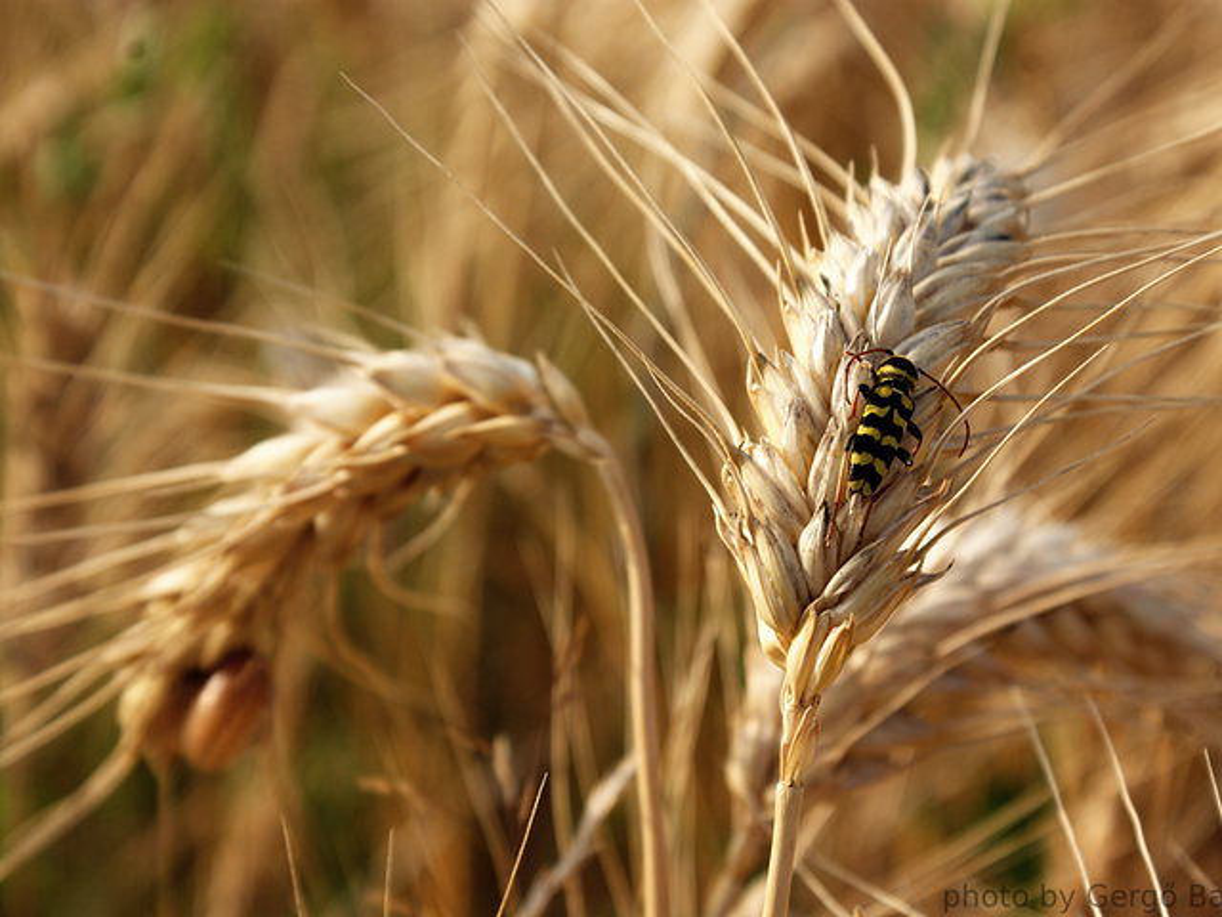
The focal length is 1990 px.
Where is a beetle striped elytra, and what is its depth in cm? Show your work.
Position in the image: (886, 421)
Edge pixels: (863, 495), (907, 358)
Apparent size = sqrt((907 - 863)^2 + (495 - 358)^2) = 144 px
True size ≈ 1.1 cm
Distance from the camera = focal length * true size / apparent size = 1990 * 1.1 / 144 = 15.2 cm
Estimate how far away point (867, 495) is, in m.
0.161
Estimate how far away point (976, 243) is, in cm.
18.1
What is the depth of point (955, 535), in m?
0.230
